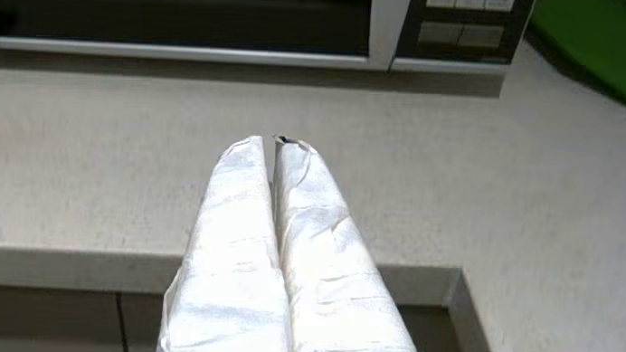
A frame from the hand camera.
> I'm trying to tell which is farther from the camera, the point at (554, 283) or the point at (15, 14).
the point at (15, 14)
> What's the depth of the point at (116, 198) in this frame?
38.1 cm
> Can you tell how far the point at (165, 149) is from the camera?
42.6 cm
